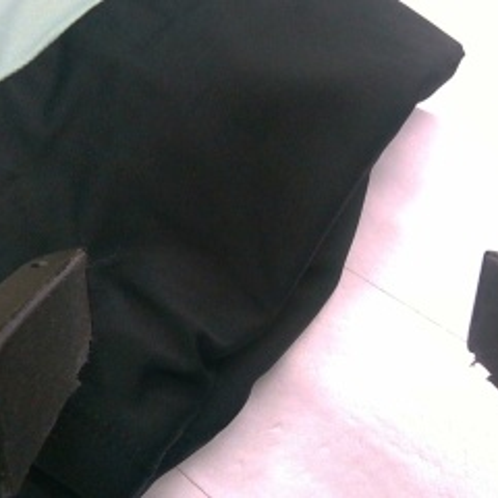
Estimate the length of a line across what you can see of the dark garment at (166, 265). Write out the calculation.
True size ≈ 12.4 cm
Edge pixels: (16, 74), (254, 378)
Size in the image = √((254 - 16)² + (378 - 74)²) = 386 px
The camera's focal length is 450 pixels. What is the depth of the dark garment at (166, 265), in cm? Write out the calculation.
Distance from the camera = focal length × true size / size in the image = 450 × 12.4 / 386 = 14.5 cm
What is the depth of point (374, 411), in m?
0.149
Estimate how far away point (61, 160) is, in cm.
13.7
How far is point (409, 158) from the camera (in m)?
0.198
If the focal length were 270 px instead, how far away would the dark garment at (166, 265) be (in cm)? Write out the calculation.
Distance from the camera = focal length × true size / size in the image = 270 × 12.4 / 386 = 8.7 cm
